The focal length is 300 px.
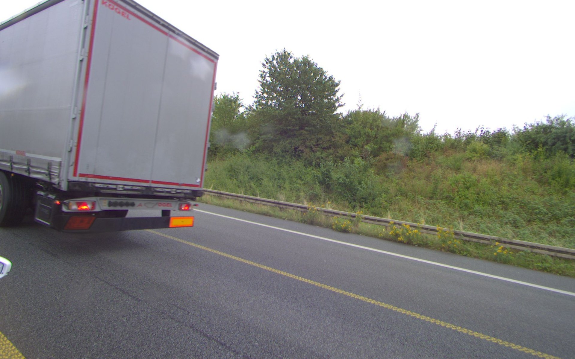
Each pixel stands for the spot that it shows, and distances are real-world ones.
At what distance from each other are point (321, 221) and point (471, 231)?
18.8 ft

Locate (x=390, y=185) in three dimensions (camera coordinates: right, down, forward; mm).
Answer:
(5926, -119, 17268)

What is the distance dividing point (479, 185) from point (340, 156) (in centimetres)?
925

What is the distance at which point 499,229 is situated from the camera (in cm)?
1156

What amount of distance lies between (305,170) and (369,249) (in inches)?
471

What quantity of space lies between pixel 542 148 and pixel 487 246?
10.3 meters

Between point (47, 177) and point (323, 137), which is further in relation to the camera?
point (323, 137)

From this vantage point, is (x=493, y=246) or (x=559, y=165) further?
(x=559, y=165)

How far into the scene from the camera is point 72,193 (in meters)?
4.02

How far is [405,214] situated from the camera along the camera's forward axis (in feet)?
51.3

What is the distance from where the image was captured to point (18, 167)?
506 centimetres

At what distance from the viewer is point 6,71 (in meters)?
5.69

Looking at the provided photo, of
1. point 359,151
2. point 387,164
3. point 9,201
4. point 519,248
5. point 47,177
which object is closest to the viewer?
point 47,177

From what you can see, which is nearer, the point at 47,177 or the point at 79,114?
the point at 79,114

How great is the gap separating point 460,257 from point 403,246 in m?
1.72

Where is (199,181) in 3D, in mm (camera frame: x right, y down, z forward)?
(-1768, -119, 5883)

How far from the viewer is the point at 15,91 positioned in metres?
5.34

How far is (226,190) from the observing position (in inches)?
744

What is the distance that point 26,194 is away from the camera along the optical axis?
5471mm

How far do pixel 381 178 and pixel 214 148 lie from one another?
47.3 feet

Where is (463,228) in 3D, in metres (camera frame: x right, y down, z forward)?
(6.49, 1.47, 10.99)

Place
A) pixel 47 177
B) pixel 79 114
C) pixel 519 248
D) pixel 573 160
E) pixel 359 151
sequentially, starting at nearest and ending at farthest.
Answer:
pixel 79 114
pixel 47 177
pixel 519 248
pixel 573 160
pixel 359 151

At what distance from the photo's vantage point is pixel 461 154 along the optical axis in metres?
18.2
